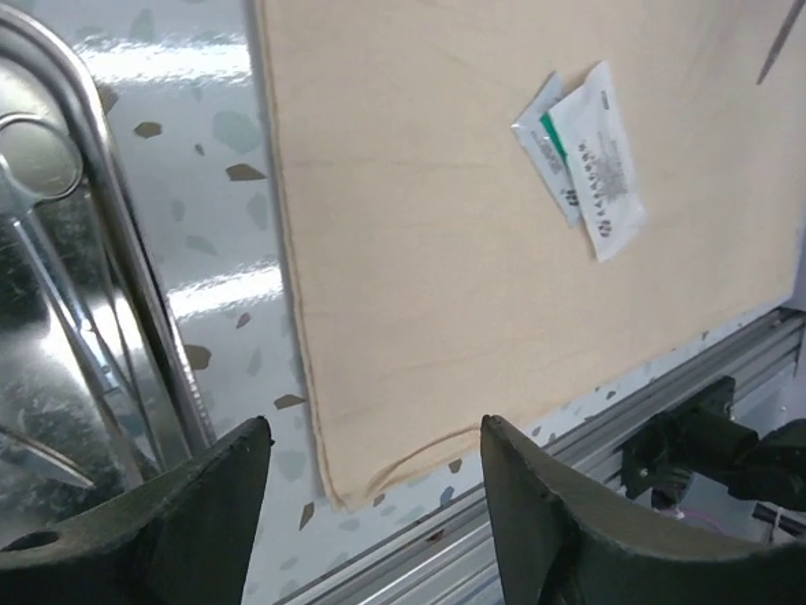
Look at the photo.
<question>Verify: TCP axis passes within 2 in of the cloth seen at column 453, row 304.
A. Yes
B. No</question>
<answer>B.</answer>
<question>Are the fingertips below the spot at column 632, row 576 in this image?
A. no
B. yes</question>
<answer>A.</answer>
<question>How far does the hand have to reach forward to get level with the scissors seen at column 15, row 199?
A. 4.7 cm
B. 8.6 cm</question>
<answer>B.</answer>
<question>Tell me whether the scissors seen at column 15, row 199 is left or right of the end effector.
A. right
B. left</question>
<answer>B.</answer>
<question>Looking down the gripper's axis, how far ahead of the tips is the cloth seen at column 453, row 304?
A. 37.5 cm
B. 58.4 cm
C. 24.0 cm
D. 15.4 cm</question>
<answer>D.</answer>
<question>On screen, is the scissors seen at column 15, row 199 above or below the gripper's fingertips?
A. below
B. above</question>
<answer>B.</answer>
